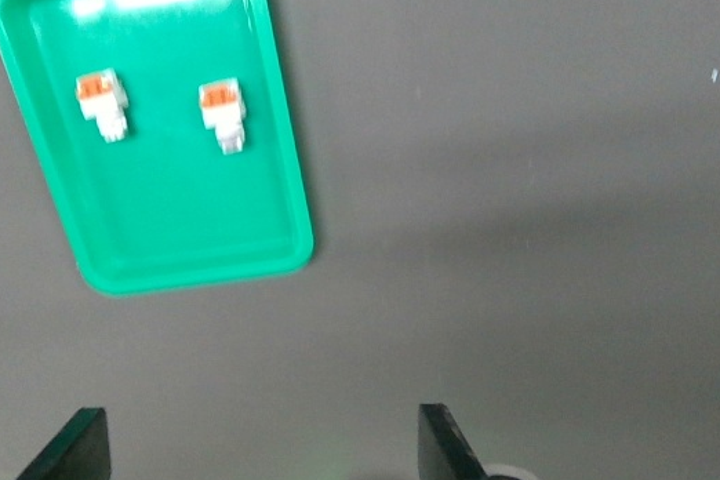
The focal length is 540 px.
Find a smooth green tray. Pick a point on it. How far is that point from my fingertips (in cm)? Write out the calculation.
Where the fingertips would meet: at (265, 441), depth ≈ 16.4 cm
Smooth green tray: at (162, 211), depth ≈ 58.6 cm
Forward = object depth - fingertip depth = 58.6 - 16.4 = 42.2 cm
Right of the fingertips ≈ -14.0 cm
Down from the fingertips ≈ -9.2 cm
Distance = √(forward² + right² + down²) = √(42.2² + (-14.0)² + (-9.2)²) = 45.4 cm
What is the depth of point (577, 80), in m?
0.493
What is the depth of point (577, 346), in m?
0.596
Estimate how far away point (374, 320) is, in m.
0.610
